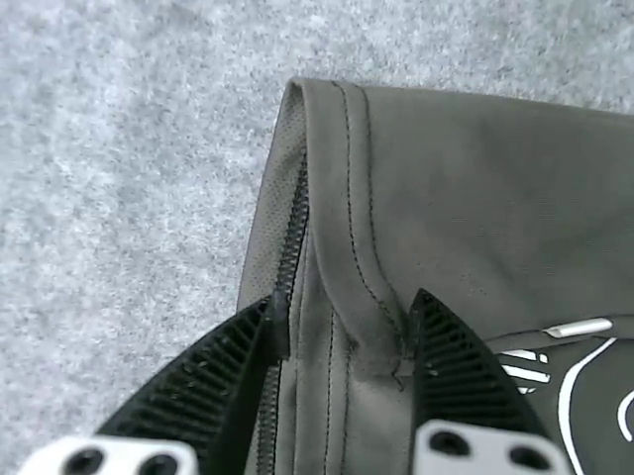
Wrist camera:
Operator: What's the range from the camera to the shirt at (475, 198)? Tell me briefly.
Robot: The camera is separated from the shirt at (475, 198) by 0.137 m.
Operator: Looking at this photo, what's the depth of the point at (478, 52)? Tell me briefly.
Robot: The camera sees the point at (478, 52) at a depth of 0.142 m.
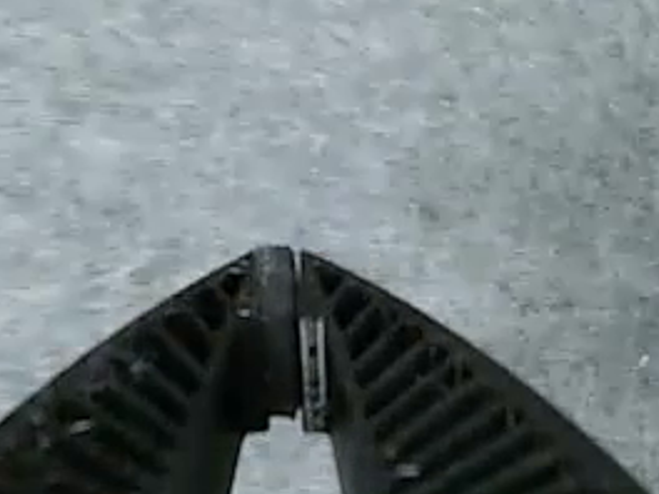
Operator: What's the range from the camera to the point at (183, 195)? Tell me briefly.
Robot: The camera is separated from the point at (183, 195) by 0.290 m.
Operator: Looking at this photo, what's the depth of the point at (315, 218)? Tell me briefly.
Robot: The camera sees the point at (315, 218) at a depth of 0.292 m.
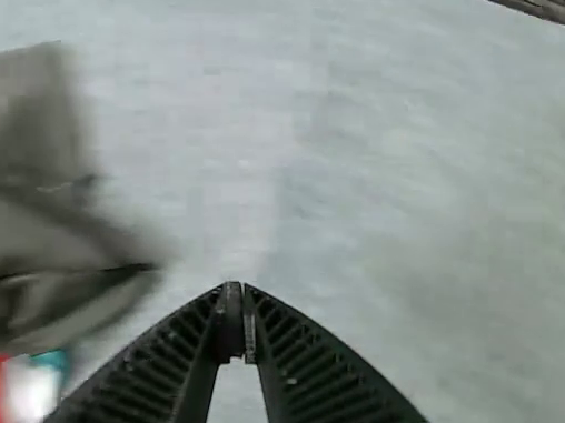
Operator: What's the range from the camera to the point at (81, 179)? Tell me briefly.
Robot: The camera is separated from the point at (81, 179) by 0.299 m.
Operator: Looking at this photo, what's the depth of the point at (58, 381)? Tell me briefly.
Robot: The camera sees the point at (58, 381) at a depth of 0.259 m.
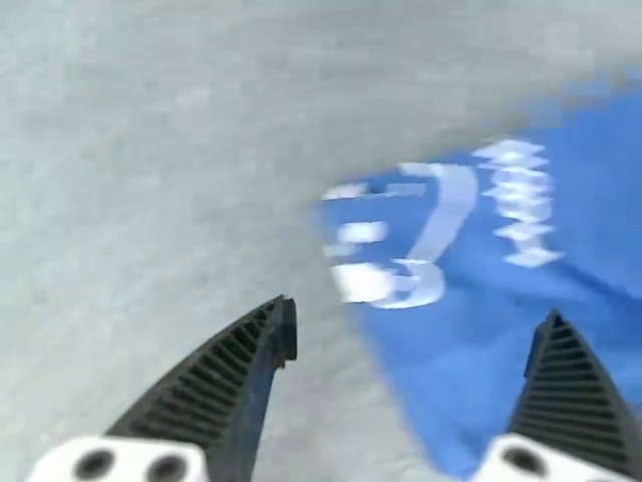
Operator: What's the range from the camera to the point at (572, 59)? Tell me briefly.
Robot: The camera is separated from the point at (572, 59) by 0.215 m.
Operator: Looking at this photo, what's the depth of the point at (163, 29)? Tell me briefly.
Robot: The camera sees the point at (163, 29) at a depth of 0.220 m.
